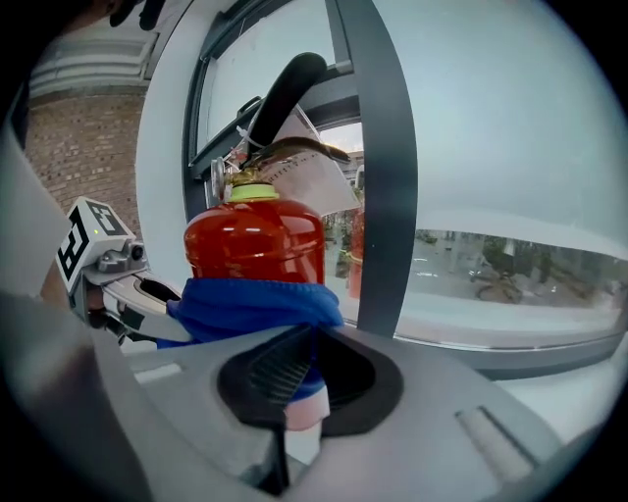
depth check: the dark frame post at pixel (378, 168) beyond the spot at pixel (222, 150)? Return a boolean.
False
